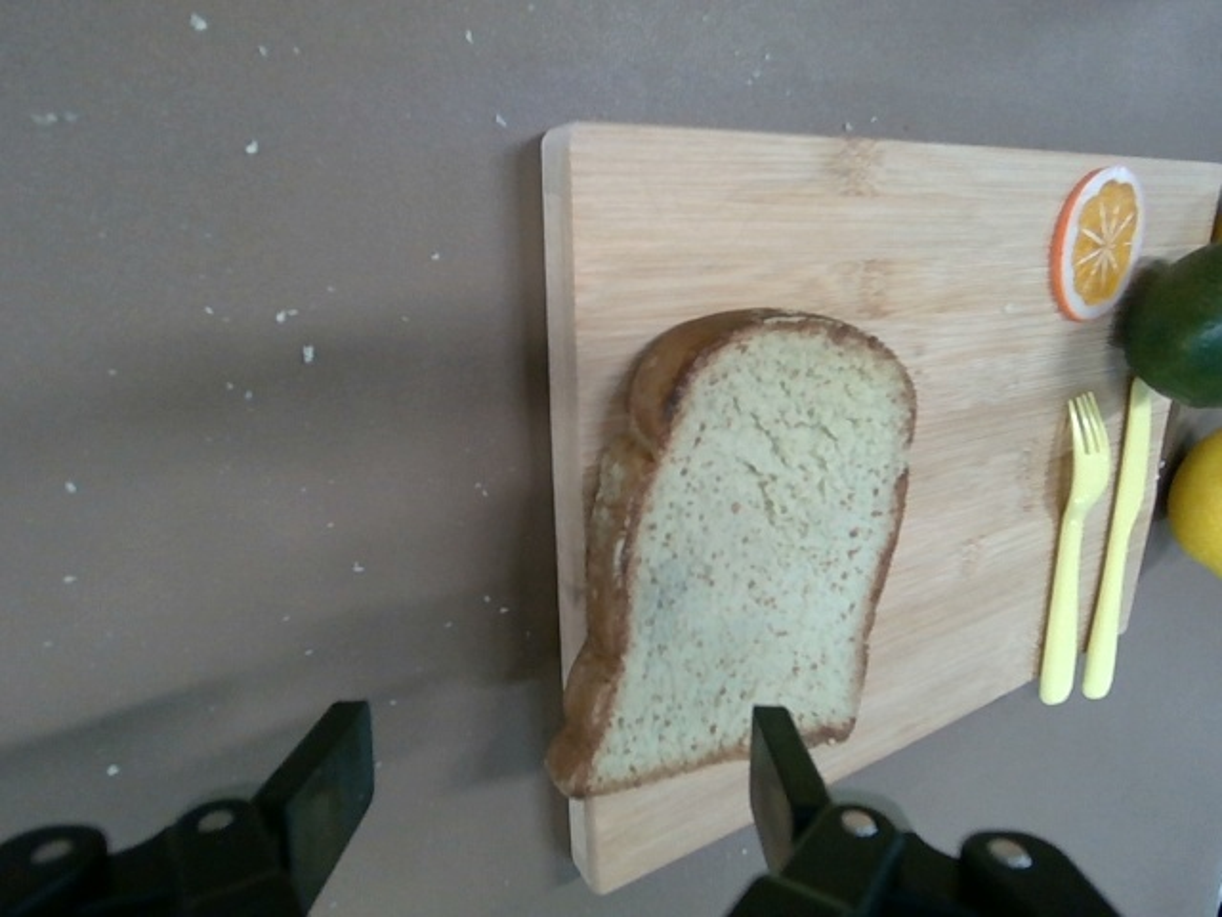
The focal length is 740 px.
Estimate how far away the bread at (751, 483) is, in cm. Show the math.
Actual span ≈ 13.7 cm
Edges: (702, 764), (781, 313)
Apparent span = √((781 - 702)² + (764 - 313)²) = 458 px
Distance from the camera = focal length × actual span / apparent span = 740 × 13.7 / 458 = 22.1 cm
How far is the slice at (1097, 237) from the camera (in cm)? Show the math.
Actual span ≈ 5.7 cm
Edges: (1084, 319), (1109, 166)
Apparent span = √((1109 - 1084)² + (319 - 166)²) = 155 px
Distance from the camera = focal length × actual span / apparent span = 740 × 5.7 / 155 = 27.2 cm
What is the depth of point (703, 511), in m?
0.202
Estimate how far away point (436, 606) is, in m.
0.206
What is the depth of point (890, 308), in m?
0.245
